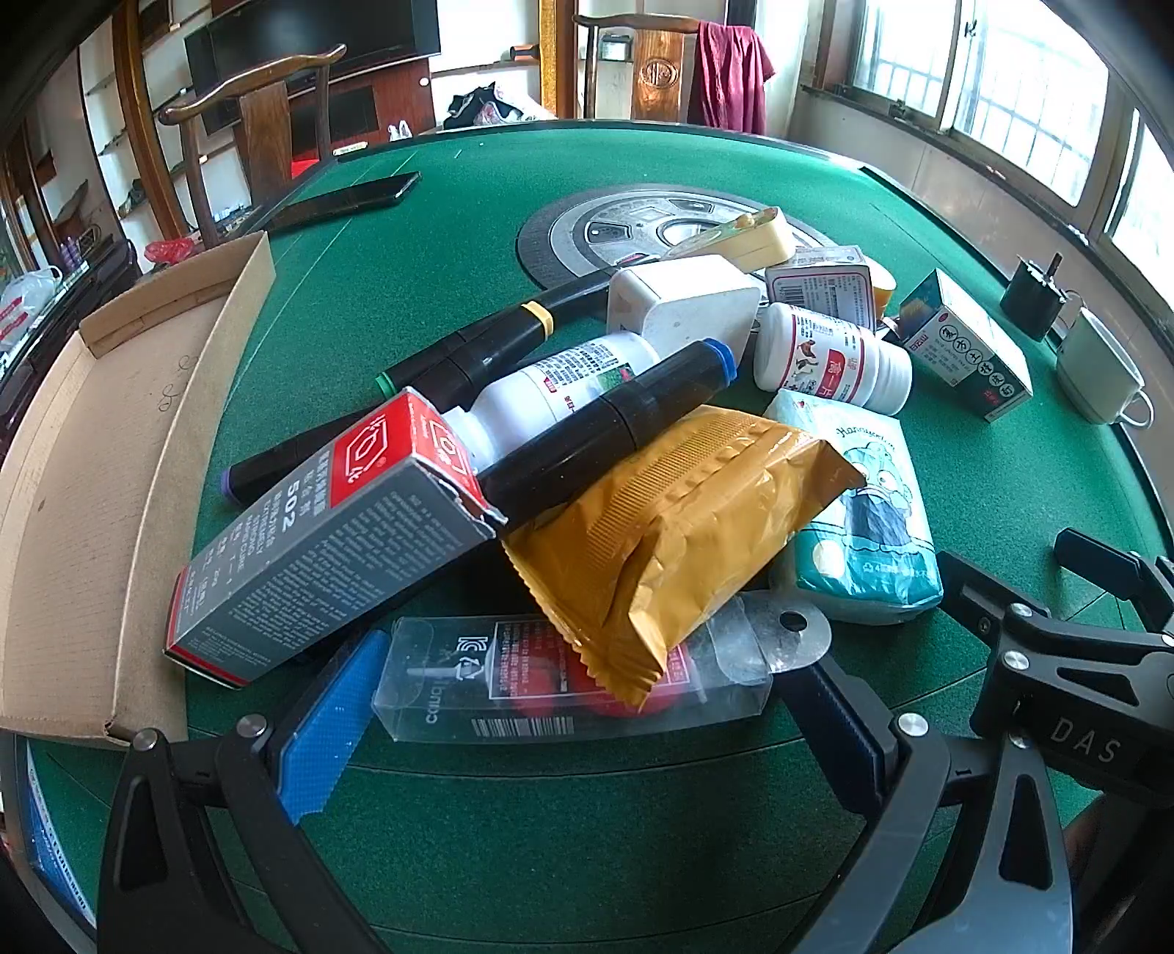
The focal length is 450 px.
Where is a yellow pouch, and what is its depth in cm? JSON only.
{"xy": [633, 564], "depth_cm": 8.9}
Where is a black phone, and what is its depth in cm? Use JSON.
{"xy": [376, 194], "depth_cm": 30.1}
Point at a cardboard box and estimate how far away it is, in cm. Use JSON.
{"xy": [943, 326], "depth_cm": 15.7}
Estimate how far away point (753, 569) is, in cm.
9.6
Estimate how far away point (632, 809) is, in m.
0.10
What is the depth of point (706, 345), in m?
0.12
